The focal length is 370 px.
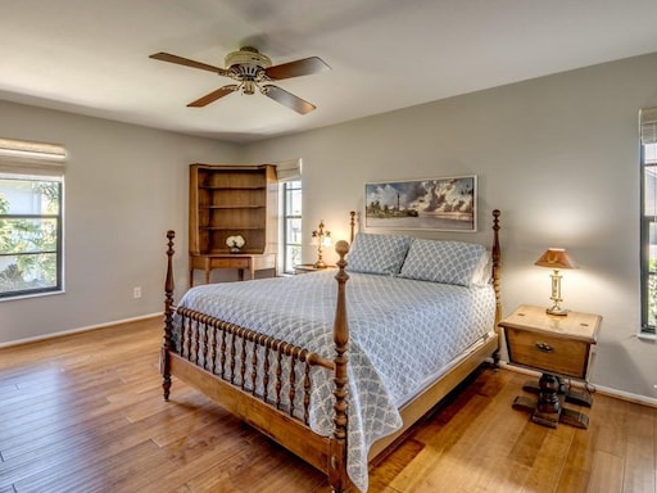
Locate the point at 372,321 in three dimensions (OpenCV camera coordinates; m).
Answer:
(0.23, 0.39, 1.93)

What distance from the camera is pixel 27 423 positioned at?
91.4 inches

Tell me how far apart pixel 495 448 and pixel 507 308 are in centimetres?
146

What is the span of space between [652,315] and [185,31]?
3759 millimetres

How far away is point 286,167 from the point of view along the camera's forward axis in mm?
4990

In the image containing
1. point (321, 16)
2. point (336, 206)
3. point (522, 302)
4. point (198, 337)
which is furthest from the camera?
point (336, 206)

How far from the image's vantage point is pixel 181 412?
2.48 meters

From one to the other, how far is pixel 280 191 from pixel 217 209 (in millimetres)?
979

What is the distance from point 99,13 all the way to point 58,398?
2576 mm

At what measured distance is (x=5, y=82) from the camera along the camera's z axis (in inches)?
120

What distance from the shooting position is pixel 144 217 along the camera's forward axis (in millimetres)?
4637

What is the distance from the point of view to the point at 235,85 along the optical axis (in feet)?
8.00

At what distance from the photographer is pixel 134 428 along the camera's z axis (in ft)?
7.49

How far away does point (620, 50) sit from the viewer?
2564 mm

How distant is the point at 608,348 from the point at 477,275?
1062 mm

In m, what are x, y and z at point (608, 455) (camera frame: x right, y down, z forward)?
(1.56, 1.16, 2.10)

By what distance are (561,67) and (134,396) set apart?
4078mm

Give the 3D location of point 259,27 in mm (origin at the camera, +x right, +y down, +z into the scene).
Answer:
(-418, -1330, 2180)

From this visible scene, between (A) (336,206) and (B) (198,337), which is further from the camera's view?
(A) (336,206)

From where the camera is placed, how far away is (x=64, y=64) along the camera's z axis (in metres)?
2.70

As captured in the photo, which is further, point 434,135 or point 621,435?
point 434,135

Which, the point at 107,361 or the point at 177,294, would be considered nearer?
the point at 107,361

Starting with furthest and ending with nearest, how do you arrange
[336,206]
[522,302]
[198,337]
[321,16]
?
[336,206]
[522,302]
[198,337]
[321,16]
